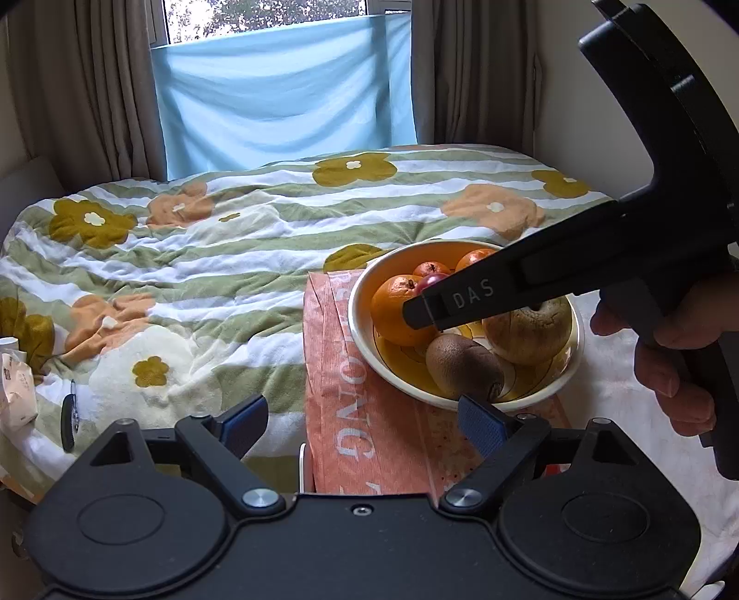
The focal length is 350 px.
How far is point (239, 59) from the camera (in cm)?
104.3
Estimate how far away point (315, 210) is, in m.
0.859
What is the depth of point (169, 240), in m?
0.836
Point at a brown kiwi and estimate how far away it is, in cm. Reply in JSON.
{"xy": [460, 365], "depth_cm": 21.7}
